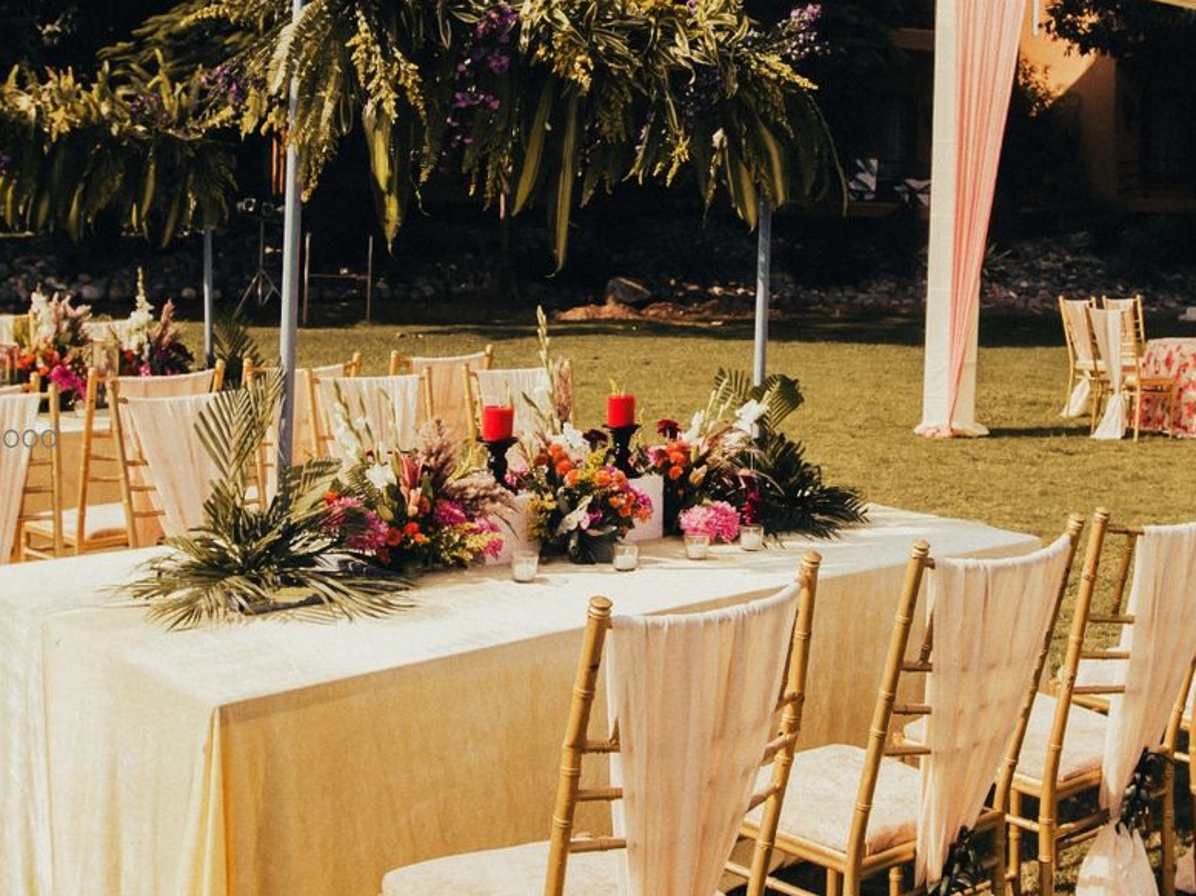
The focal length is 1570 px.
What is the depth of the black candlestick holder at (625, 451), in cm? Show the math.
Edge pixels: (628, 424), (627, 478)
True span ~ 15.1 cm
Apparent span = sqrt((628 - 627)**2 + (478 - 424)**2) = 54 px
Distance from the camera = focal length * true span / apparent span = 1570 * 15.1 / 54 = 439.0 cm
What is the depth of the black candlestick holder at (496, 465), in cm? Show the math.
Edge pixels: (506, 438), (506, 487)
True span ~ 13.1 cm
Apparent span = 487 - 438 = 49 px
Distance from the camera = focal length * true span / apparent span = 1570 * 13.1 / 49 = 419.7 cm
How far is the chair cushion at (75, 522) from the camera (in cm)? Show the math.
Edge pixels: (22, 532), (127, 523)
True span ~ 40.3 cm
Apparent span = sqrt((127 - 22)**2 + (532 - 523)**2) = 105 px
Distance from the camera = focal length * true span / apparent span = 1570 * 40.3 / 105 = 602.6 cm
